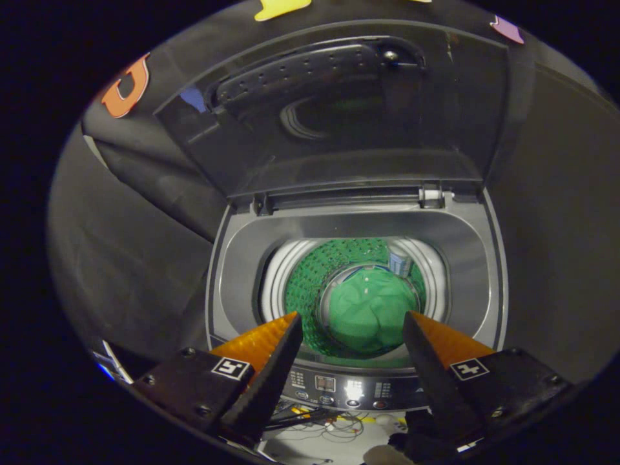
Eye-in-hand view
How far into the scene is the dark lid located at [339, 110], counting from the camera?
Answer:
Roughly 147 mm.
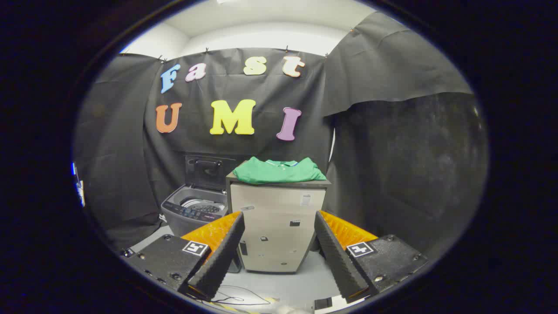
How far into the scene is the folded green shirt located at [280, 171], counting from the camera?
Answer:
Roughly 543 mm.
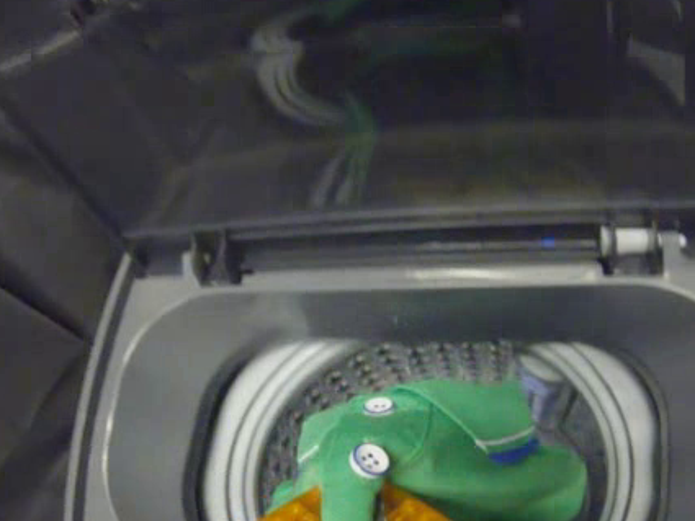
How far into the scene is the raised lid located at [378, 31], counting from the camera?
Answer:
Roughly 167 mm.
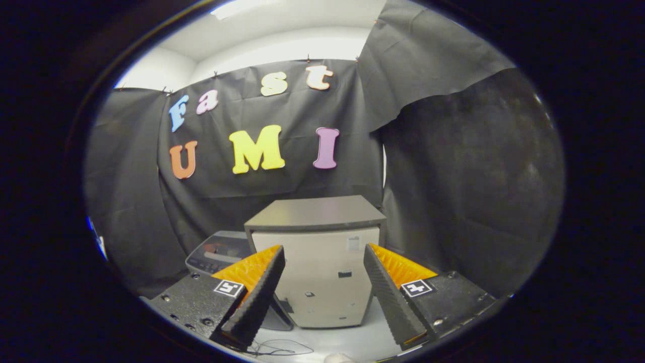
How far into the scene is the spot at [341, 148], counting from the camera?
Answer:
Roughly 532 mm.
